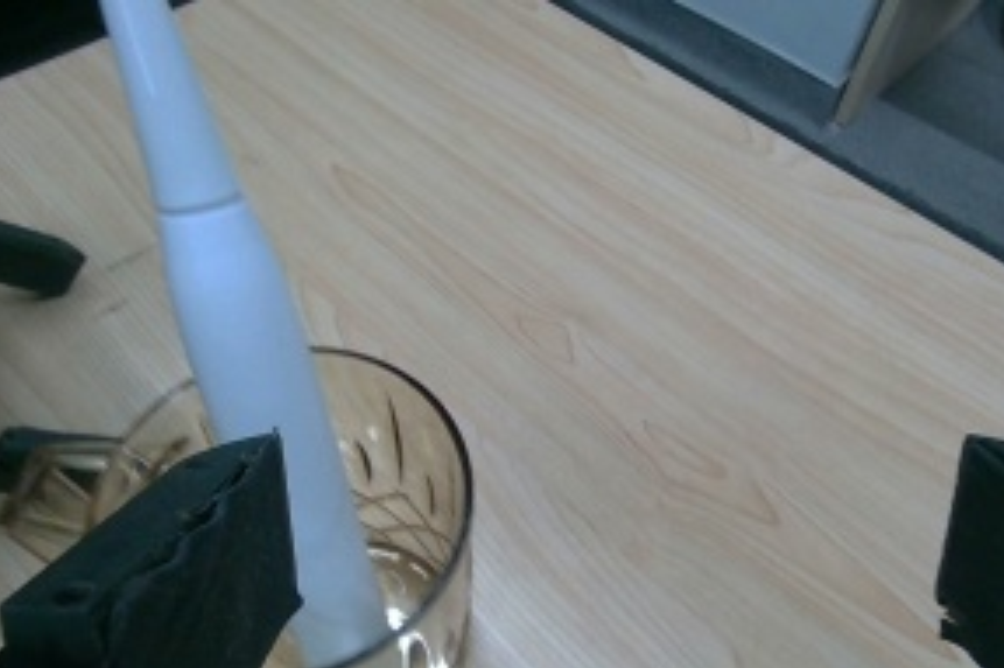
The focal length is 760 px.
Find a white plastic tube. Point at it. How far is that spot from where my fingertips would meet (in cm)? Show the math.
Where the fingertips would meet: at (611, 463), depth ~ 11.2 cm
White plastic tube: at (239, 323), depth ~ 14.6 cm
Forward = object depth - fingertip depth = 14.6 - 11.2 = 3.4 cm
Right of the fingertips ~ -6.9 cm
Down from the fingertips ~ -2.5 cm
Straight-line distance = sqrt(forward**2 + right**2 + down**2) = sqrt(3.4**2 + (-6.9)**2 + (-2.5)**2) = 8.1 cm
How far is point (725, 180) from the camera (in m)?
0.37
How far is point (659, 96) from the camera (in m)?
0.40
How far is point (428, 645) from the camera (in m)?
0.17
